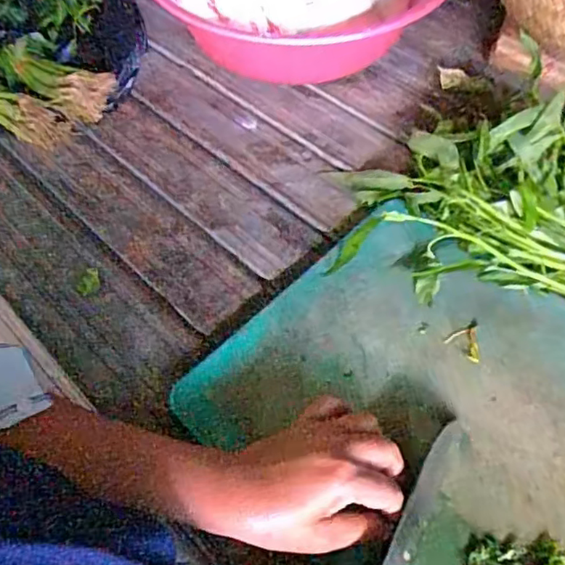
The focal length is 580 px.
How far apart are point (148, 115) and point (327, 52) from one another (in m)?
0.241

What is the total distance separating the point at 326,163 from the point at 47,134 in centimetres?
30.1

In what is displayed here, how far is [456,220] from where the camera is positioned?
0.523 m

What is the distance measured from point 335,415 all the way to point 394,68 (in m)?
0.477

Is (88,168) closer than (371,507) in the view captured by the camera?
No

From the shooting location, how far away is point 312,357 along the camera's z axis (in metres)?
0.473

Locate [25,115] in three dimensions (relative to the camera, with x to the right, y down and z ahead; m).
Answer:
(-0.271, -0.176, 0.586)

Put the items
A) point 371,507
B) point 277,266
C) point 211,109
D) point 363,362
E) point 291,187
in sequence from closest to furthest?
point 371,507
point 363,362
point 277,266
point 291,187
point 211,109

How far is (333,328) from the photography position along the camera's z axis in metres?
0.491

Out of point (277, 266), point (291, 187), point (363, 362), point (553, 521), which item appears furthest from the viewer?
point (291, 187)

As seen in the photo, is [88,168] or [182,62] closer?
[88,168]

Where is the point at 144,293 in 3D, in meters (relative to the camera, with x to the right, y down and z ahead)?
(-0.126, 0.009, 0.520)

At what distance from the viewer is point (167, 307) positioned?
51.2cm

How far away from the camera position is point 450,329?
0.491m

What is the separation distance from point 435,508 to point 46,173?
480 mm

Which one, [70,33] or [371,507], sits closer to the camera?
[371,507]

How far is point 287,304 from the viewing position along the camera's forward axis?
49.7 cm

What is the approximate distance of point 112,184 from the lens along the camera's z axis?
593mm

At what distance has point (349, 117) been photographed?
2.166ft

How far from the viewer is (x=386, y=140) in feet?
2.114

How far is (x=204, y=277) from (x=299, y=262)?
89 mm

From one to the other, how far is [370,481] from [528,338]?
0.205 m

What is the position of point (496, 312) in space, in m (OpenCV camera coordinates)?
(0.176, 0.024, 0.500)
